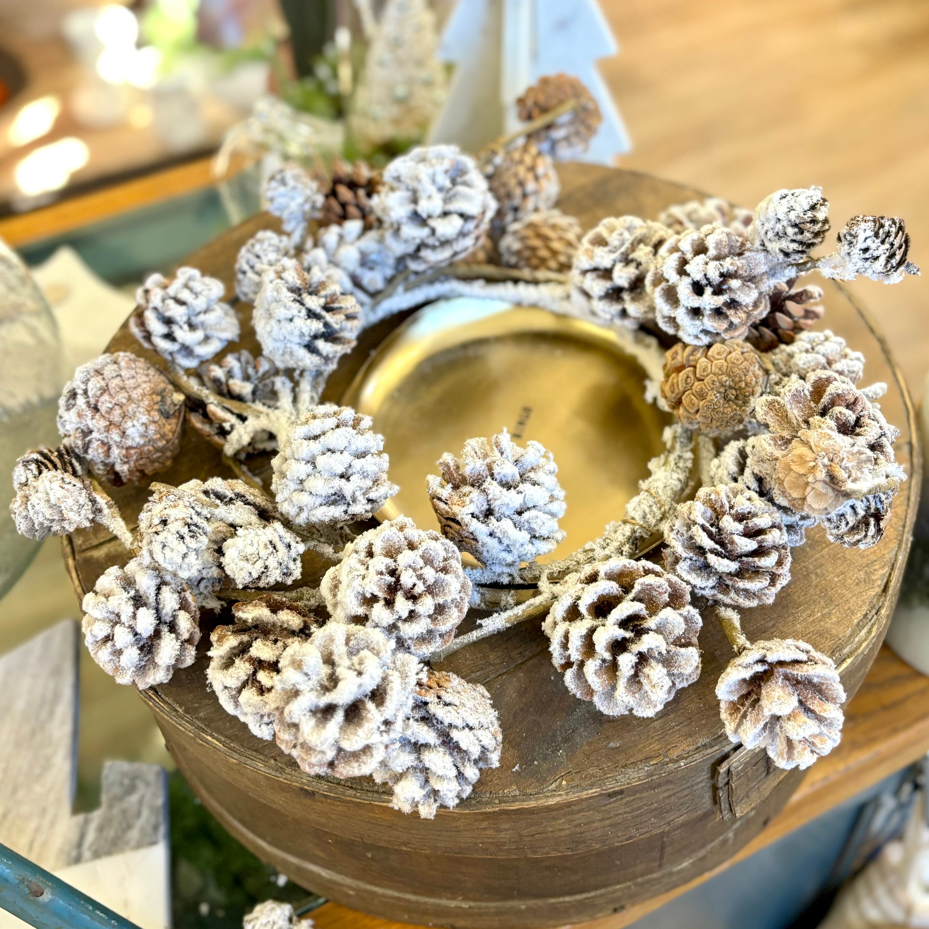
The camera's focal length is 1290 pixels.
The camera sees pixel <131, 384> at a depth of 40.5 centimeters.
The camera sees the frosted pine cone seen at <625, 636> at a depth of 35.4 centimeters.
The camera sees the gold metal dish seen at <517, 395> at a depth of 46.0 centimeters.
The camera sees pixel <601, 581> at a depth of 36.1 centimeters.
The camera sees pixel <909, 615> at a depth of 48.4 centimeters.
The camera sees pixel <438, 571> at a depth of 35.3 centimeters.
